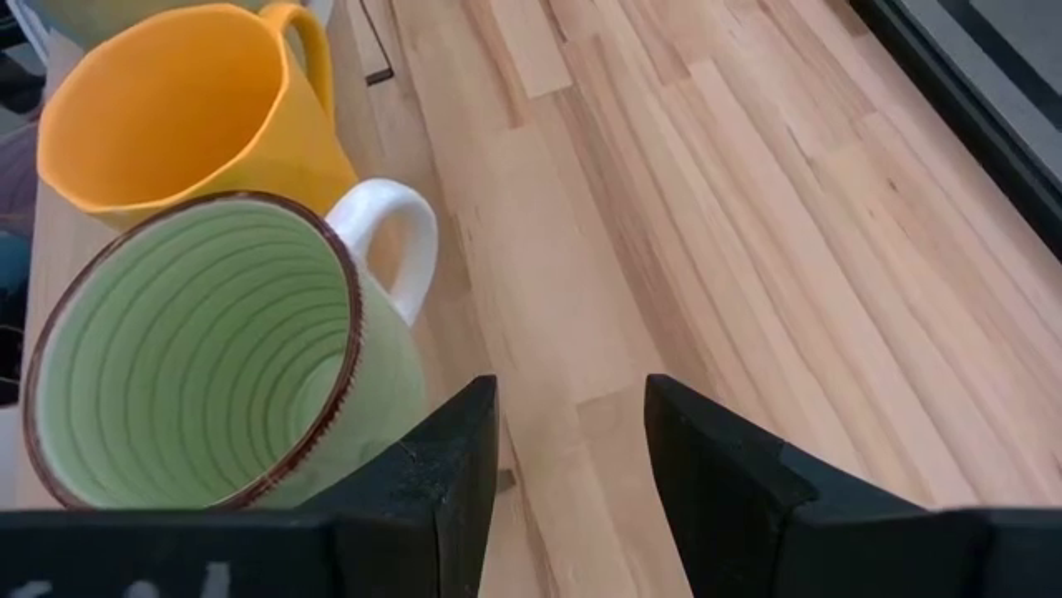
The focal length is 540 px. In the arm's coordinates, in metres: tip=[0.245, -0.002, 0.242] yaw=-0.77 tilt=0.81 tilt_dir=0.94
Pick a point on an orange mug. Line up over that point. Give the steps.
Orange mug: pixel (183, 115)
Going straight down, the gripper lands at: (603, 505)
Error right in the picture ~ -0.155 m
Error up in the picture ~ 0.127 m
Picture right, in the arm's axes = (cos(yaw), sin(yaw)) = (cos(-0.77), sin(-0.77)) = (0.718, -0.696)
Picture up, in the arm's axes = (-sin(yaw), cos(yaw)) = (0.696, 0.718)
Move = error right * picture right + error up * picture up = -0.155 * (0.718, -0.696) + 0.127 * (0.696, 0.718) = (-0.023, 0.199) m
Target = tip + move = (0.245, -0.002) + (-0.023, 0.199) = (0.222, 0.197) m
Length of the move = sqrt((-0.023)**2 + 0.199**2) = 0.200 m
Lined up before the move (within 0.02 m)? 0.200 >= 0.02, so no
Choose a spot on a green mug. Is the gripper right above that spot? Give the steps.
Green mug: pixel (198, 366)
Going straight down, the gripper lands at: (603, 505)
Error right in the picture ~ -0.124 m
Error up in the picture ~ 0.025 m
Picture right, in the arm's axes = (cos(yaw), sin(yaw)) = (cos(-0.77), sin(-0.77)) = (0.718, -0.696)
Picture up, in the arm's axes = (-sin(yaw), cos(yaw)) = (0.696, 0.718)
Move = error right * picture right + error up * picture up = -0.124 * (0.718, -0.696) + 0.025 * (0.696, 0.718) = (-0.072, 0.104) m
Target = tip + move = (0.245, -0.002) + (-0.072, 0.104) = (0.173, 0.102) m
Length of the move = sqrt((-0.072)**2 + 0.104**2) = 0.126 m
Lined up (within 0.02 m)? 0.126 >= 0.02, so no
